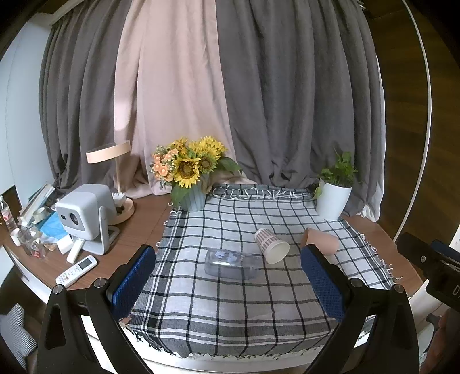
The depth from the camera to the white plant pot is 22.7 inches.
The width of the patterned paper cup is 2.3 inches.
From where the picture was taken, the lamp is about 18.5 inches away.
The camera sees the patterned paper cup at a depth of 16.7 inches.
